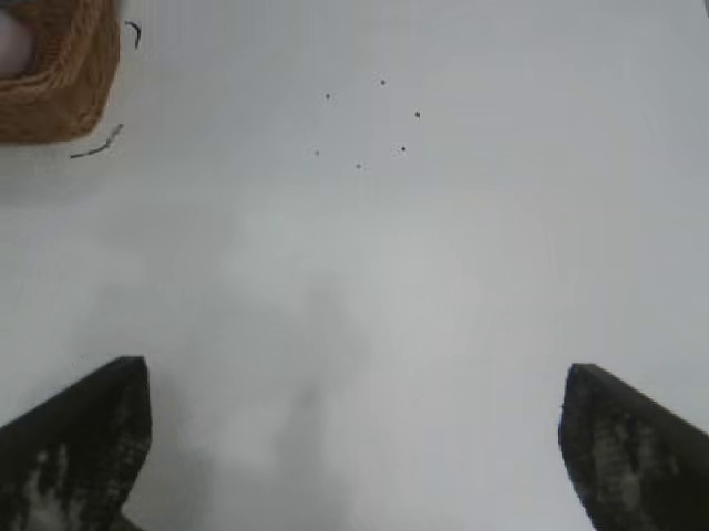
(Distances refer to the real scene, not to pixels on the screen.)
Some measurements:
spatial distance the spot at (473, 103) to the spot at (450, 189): 3.3 inches
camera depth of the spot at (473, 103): 17.5 inches
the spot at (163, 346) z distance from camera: 14.2 inches
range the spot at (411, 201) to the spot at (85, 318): 9.1 inches
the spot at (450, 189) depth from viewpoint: 16.0 inches
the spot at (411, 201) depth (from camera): 15.9 inches
